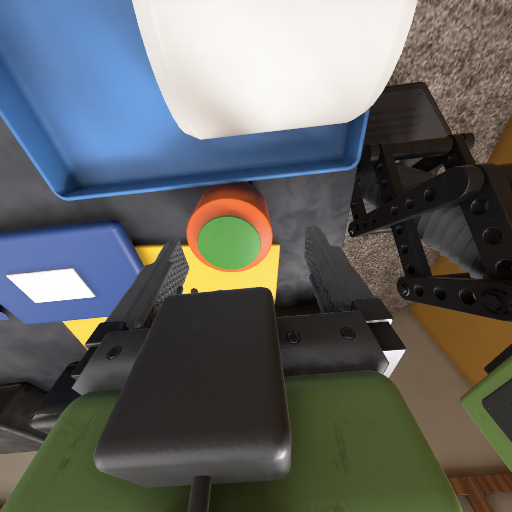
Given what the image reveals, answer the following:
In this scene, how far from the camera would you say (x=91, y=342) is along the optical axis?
8.2 cm

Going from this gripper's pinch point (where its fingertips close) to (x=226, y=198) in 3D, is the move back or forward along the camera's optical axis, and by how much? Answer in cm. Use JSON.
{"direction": "forward", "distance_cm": 3.9}

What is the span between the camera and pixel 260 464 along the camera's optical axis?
3.0 cm

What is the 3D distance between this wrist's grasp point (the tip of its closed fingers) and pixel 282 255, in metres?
0.188

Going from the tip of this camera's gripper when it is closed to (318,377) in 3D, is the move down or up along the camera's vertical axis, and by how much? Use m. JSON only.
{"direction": "down", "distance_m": 0.040}

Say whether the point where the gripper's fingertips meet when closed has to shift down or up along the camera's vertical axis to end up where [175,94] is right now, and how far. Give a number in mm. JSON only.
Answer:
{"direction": "up", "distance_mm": 97}

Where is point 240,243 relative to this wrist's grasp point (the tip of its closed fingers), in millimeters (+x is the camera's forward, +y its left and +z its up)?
(53, 7, 7)

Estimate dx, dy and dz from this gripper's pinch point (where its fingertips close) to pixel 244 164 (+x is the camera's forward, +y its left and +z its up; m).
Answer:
(0.088, 0.005, 0.107)

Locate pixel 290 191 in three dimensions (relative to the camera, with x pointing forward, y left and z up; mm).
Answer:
(276, -48, 89)

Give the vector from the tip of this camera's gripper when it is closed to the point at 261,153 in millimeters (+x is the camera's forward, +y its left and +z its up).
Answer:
(82, -16, 117)

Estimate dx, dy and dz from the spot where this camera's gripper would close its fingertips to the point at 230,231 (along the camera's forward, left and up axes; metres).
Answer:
(0.045, 0.016, 0.019)

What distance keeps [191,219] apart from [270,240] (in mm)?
88

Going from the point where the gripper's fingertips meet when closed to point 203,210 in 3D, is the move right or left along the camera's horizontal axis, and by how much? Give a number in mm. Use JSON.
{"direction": "left", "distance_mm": 44}

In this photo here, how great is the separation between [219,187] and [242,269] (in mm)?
100

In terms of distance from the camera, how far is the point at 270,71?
120 mm

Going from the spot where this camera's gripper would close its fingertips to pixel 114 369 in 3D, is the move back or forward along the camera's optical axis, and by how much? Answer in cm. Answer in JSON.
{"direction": "back", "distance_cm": 9.5}

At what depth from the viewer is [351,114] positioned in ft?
0.506

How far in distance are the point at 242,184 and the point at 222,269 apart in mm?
106

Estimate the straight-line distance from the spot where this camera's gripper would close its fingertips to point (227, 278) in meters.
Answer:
0.195

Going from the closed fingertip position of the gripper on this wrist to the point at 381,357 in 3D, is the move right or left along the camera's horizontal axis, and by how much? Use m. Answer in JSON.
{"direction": "right", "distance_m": 0.046}
